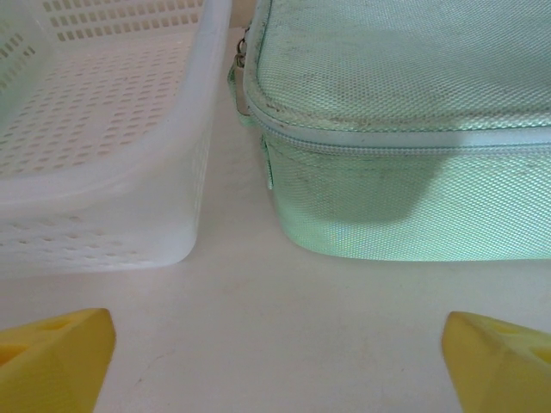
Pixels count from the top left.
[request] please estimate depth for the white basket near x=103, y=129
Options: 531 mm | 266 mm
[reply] 266 mm
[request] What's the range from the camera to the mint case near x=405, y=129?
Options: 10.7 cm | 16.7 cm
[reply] 10.7 cm
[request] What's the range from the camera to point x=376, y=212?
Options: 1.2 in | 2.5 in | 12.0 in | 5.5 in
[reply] 5.5 in
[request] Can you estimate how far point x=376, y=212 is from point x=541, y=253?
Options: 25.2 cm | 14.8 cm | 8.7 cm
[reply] 8.7 cm
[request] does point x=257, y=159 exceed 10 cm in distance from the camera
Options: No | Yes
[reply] Yes
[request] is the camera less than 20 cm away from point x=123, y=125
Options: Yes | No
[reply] No
